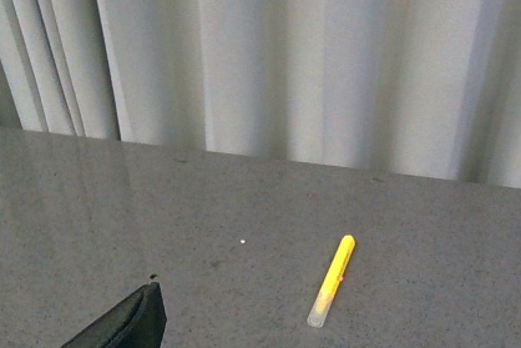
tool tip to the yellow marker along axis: 32.2 cm
